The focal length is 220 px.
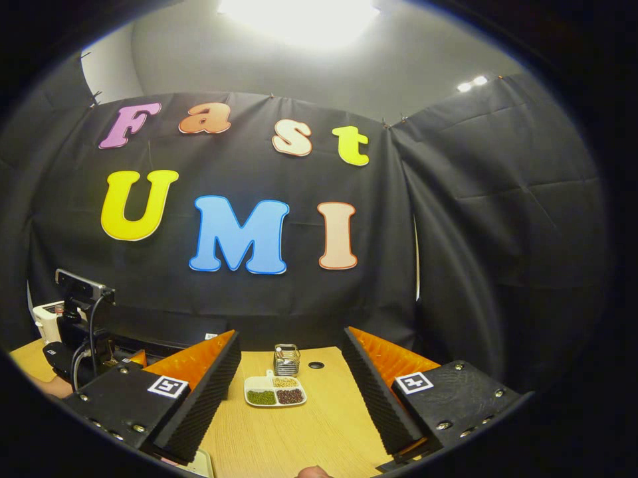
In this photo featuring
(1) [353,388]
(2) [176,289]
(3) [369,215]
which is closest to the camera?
(1) [353,388]

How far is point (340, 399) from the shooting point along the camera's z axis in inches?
15.67

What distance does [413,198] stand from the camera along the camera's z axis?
0.96 metres

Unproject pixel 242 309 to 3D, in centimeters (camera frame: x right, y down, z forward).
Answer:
(-25.2, 27.1, 65.1)

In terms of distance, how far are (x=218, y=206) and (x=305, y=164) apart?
15.44 inches

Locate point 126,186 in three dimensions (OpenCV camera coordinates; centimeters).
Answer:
(-70.3, -23.4, 52.6)

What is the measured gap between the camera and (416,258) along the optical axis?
93.5 cm

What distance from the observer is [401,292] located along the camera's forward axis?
88.5cm

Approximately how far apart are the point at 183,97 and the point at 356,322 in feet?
4.67

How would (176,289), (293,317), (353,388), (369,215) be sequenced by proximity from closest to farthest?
(353,388) < (176,289) < (293,317) < (369,215)

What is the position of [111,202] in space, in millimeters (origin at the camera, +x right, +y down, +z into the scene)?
(-755, -166, 495)

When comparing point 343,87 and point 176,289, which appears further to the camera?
point 343,87

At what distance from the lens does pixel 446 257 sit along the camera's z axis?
2.656 feet

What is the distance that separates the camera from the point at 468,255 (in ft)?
2.40

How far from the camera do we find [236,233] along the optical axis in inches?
26.48

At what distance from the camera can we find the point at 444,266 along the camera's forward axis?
2.667 ft

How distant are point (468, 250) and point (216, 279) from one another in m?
0.98

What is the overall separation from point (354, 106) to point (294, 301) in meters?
1.25

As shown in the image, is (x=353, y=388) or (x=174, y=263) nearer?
(x=353, y=388)

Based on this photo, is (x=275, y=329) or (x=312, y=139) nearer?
(x=275, y=329)

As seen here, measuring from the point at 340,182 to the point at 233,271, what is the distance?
0.58 metres

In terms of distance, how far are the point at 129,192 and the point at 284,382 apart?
0.89 metres

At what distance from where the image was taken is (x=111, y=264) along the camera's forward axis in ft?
1.57
